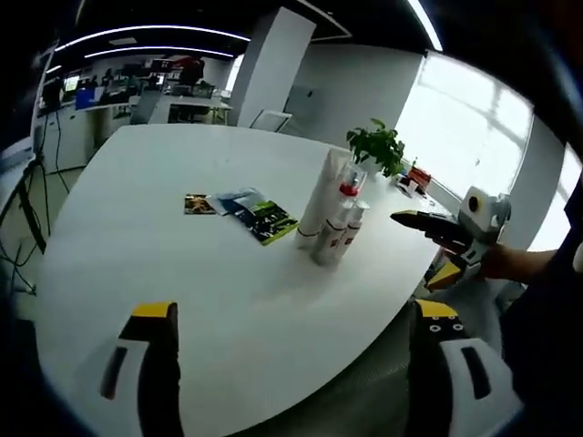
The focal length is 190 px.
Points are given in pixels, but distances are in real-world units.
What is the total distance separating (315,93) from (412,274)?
3.55 metres

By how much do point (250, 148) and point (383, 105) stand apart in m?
2.46

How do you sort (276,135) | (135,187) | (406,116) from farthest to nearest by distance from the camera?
(406,116) → (276,135) → (135,187)

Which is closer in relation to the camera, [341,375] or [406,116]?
[341,375]

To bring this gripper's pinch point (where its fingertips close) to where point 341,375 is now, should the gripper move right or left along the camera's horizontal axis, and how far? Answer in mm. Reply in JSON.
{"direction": "right", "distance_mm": 62}

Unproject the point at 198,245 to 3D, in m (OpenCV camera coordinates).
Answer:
(-0.155, 0.044, 0.277)

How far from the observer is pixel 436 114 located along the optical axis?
1709 mm

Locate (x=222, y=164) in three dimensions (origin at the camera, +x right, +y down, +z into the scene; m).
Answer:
(-0.221, -0.163, 0.542)

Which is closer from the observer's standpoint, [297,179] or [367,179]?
[297,179]

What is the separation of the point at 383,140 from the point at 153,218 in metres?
1.09

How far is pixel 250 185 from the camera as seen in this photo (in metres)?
0.49

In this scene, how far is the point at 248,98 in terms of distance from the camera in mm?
2397

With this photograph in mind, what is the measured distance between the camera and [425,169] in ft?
6.61

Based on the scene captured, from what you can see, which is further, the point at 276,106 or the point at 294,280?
the point at 276,106

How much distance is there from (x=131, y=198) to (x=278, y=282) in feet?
1.14

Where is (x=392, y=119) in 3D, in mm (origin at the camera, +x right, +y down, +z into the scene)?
(1346, -1366, 2177)

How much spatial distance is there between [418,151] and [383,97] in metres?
0.94

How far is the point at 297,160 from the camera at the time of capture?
81.0 cm

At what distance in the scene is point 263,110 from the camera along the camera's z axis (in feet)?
3.65

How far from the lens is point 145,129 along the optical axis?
62.7cm

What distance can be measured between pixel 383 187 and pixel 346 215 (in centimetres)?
82.7

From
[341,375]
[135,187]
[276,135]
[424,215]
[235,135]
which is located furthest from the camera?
[276,135]

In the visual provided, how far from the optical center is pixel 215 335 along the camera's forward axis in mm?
178

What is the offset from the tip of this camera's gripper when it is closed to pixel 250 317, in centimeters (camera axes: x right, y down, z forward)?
(-5.4, 7.5, 9.1)

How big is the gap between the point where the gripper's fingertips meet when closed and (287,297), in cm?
15.0

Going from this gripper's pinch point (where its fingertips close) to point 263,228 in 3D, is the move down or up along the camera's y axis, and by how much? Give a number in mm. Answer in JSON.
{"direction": "up", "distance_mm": 29}

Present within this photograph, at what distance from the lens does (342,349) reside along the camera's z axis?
0.688 ft
